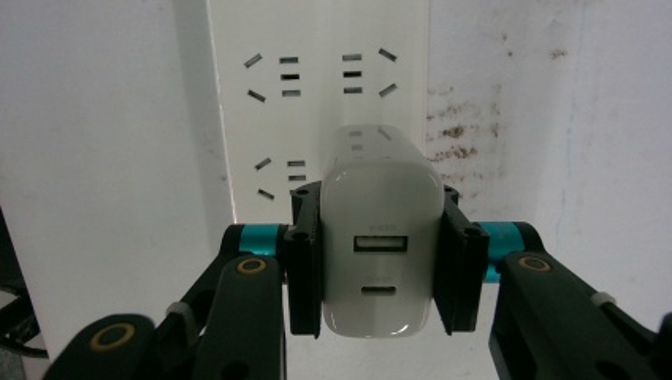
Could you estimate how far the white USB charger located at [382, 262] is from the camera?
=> The camera is separated from the white USB charger located at [382, 262] by 8.8 cm.
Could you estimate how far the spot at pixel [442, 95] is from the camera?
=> The camera is separated from the spot at pixel [442, 95] by 16.9 cm.
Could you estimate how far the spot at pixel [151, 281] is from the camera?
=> The camera is separated from the spot at pixel [151, 281] by 19.5 cm.
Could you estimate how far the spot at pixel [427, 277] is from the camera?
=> The camera is separated from the spot at pixel [427, 277] by 9.0 cm.
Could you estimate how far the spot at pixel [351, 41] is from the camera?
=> The camera is separated from the spot at pixel [351, 41] by 13.5 cm.
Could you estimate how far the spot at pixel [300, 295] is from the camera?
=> The camera is separated from the spot at pixel [300, 295] by 8.1 cm.
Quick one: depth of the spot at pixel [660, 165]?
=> Along the camera's viewing axis, the spot at pixel [660, 165] is 17.8 cm out.
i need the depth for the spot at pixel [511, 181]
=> The picture puts the spot at pixel [511, 181] at a depth of 18.1 cm.
